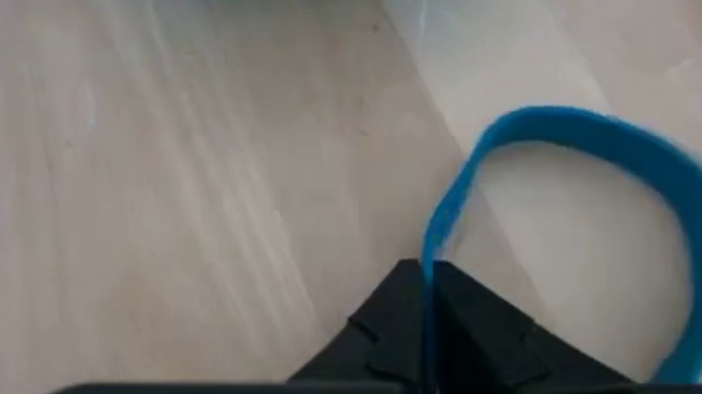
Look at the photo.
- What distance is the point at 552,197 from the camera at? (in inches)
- 5.0 inches or so.
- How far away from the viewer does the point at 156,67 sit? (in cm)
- 13.2 centimetres, roughly.
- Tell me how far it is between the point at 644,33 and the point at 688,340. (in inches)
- About 3.7 inches apart.
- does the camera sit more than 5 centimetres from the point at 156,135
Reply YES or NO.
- YES
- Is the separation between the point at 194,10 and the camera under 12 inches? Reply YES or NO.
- YES
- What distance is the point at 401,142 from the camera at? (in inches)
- Looks like 5.1 inches.
